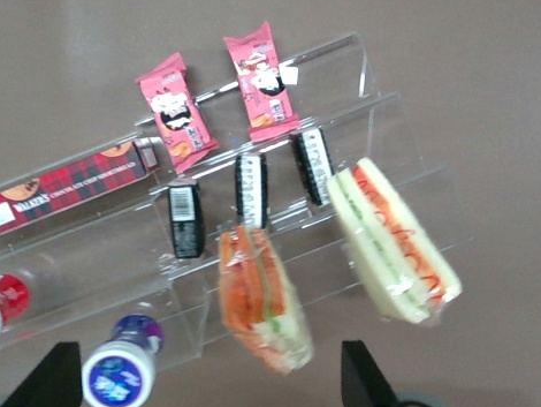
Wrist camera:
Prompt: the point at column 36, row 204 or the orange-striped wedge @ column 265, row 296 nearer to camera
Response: orange-striped wedge @ column 265, row 296

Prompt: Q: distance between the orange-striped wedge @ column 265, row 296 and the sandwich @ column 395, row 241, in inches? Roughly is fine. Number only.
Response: 4

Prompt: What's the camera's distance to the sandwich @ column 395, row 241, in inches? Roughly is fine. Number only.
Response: 14

